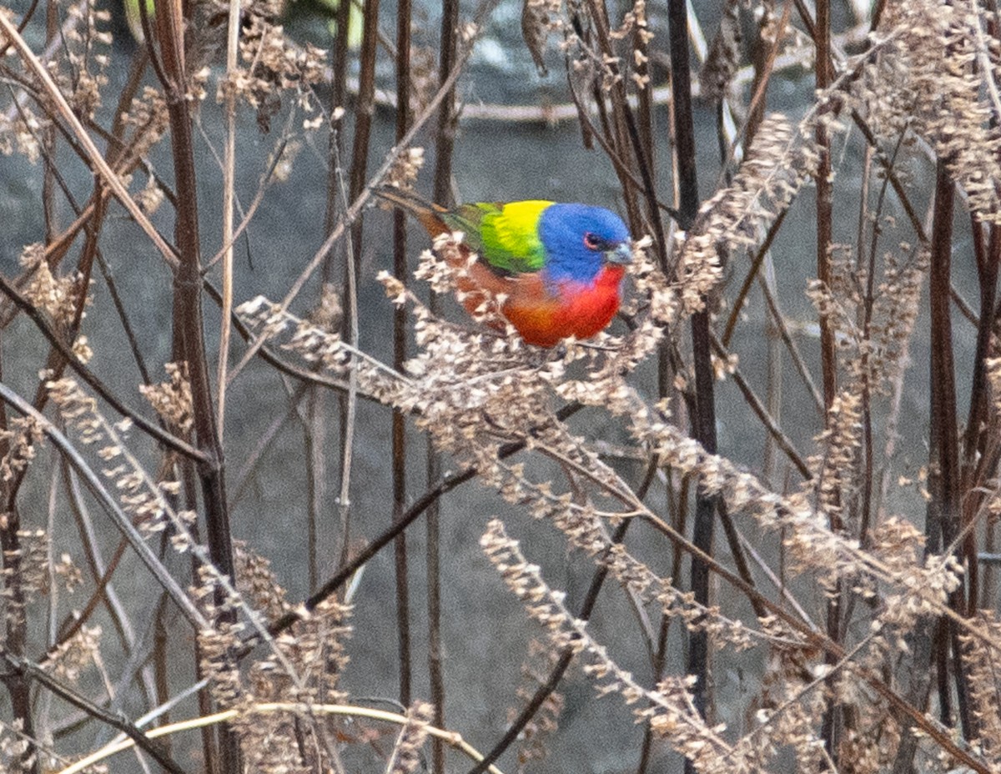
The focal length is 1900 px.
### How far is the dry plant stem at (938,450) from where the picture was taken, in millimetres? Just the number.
751

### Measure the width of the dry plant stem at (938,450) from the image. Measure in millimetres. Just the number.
8

